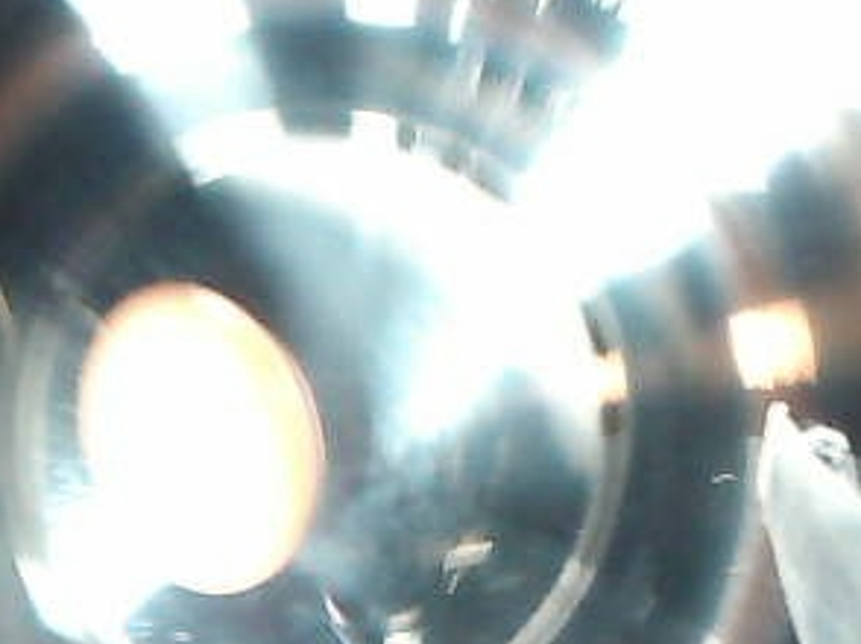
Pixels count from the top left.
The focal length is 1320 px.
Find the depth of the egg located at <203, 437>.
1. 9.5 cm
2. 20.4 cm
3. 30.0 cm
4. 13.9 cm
3
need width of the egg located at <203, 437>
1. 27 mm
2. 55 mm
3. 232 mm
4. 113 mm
2
